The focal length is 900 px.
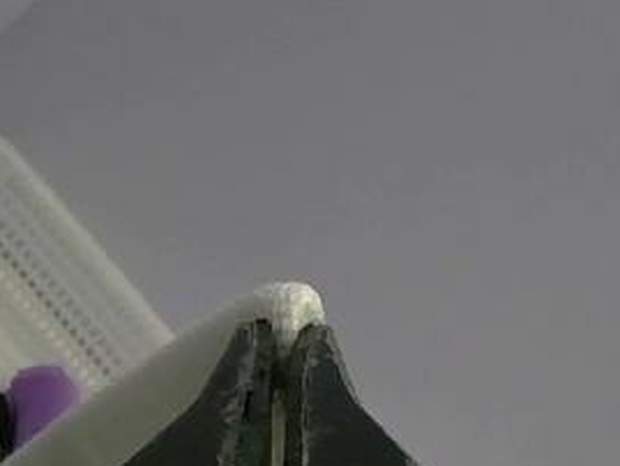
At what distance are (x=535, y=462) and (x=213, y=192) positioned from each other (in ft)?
1.167

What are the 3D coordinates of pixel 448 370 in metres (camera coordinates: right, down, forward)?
(0.116, 0.114, 0.755)

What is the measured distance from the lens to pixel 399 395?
2.538 feet

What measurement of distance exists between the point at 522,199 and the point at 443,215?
62 millimetres

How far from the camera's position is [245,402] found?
108 mm

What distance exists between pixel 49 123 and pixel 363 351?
0.327 meters

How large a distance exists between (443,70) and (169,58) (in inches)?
8.61

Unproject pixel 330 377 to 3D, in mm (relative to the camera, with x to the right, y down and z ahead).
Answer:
(3, 19, 119)

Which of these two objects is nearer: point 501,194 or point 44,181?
point 501,194

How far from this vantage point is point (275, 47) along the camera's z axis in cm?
69.4

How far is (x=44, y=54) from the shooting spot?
740 mm

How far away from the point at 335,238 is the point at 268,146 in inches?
3.65

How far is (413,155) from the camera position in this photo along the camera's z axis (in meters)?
0.698

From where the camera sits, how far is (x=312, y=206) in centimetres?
73.3

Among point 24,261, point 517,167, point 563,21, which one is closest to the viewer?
point 563,21

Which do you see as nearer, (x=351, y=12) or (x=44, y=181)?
(x=351, y=12)

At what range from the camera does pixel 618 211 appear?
67.4 centimetres

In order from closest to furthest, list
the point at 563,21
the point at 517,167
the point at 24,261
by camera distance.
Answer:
the point at 563,21 → the point at 517,167 → the point at 24,261

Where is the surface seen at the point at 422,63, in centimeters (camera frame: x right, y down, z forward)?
(8.5, -12.8, 67.2)

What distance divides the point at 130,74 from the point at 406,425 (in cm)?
37.7

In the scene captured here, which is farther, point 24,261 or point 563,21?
point 24,261

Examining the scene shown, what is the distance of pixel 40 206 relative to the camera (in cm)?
73.4

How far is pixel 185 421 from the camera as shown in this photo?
10.3 centimetres
